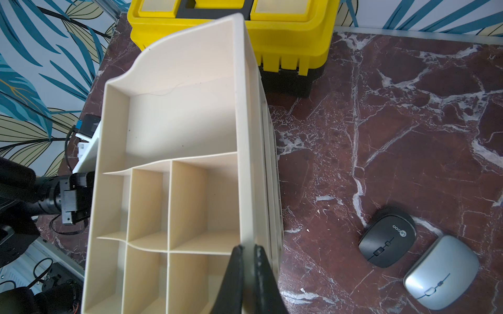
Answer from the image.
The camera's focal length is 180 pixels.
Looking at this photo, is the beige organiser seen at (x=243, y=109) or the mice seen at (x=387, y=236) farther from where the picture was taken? the mice
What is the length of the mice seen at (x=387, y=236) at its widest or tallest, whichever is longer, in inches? 4.0 in
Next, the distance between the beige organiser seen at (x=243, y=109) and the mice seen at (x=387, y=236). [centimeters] 33.8 cm
